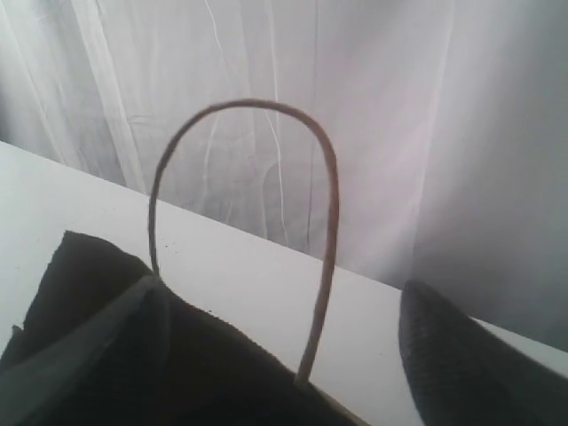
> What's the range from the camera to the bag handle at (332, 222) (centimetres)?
66.6 cm or so.
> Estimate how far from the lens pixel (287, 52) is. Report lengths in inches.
22.1 in, roughly.
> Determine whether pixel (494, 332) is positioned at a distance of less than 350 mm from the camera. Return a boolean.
False
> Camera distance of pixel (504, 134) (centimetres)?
It's roughly 45.6 cm from the lens.
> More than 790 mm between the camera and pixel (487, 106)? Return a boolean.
False
